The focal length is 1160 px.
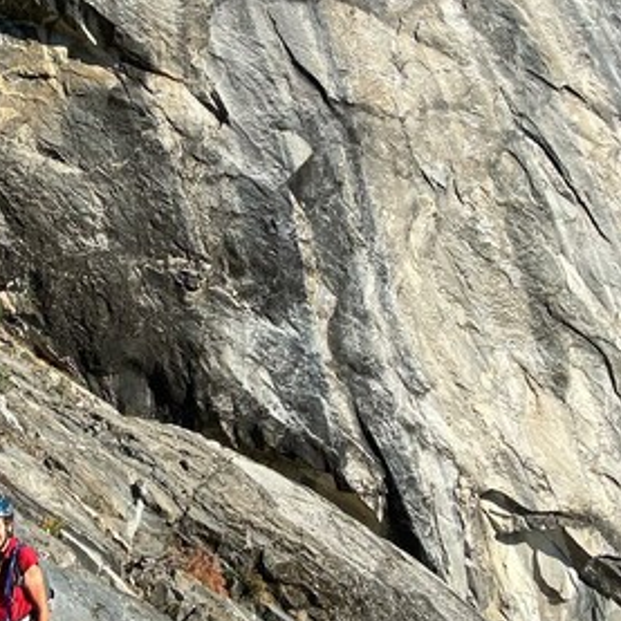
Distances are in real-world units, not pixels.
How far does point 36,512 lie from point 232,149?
768cm

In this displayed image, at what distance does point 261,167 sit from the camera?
55.3 ft

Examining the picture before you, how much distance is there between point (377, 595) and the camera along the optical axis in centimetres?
1367

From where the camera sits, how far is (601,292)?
19.5 metres

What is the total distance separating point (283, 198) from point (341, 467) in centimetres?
395

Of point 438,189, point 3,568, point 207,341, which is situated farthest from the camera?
point 438,189

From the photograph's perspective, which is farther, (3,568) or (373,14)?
(373,14)

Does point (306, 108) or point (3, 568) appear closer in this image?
point (3, 568)

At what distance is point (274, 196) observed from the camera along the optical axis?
16724mm

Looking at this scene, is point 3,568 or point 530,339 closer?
point 3,568

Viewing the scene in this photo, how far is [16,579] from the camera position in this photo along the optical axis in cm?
661

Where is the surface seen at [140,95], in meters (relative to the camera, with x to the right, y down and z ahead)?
(-2.44, -3.08, 16.44)

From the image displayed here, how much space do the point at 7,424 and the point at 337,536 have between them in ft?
15.7

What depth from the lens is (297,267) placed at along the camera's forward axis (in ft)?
54.0

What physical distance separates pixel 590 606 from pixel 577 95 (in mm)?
8984

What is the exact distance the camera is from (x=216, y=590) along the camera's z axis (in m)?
12.2

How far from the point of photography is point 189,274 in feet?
52.3

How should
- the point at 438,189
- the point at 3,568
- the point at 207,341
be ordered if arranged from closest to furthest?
the point at 3,568 → the point at 207,341 → the point at 438,189

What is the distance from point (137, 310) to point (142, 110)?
9.55 ft

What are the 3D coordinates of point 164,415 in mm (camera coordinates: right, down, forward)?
(-1965, 1421, 15546)

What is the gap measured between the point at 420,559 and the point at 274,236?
15.9 ft

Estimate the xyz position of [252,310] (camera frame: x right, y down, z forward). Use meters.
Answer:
(-0.82, 0.00, 16.13)

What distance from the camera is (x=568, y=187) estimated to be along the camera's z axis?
20148 mm
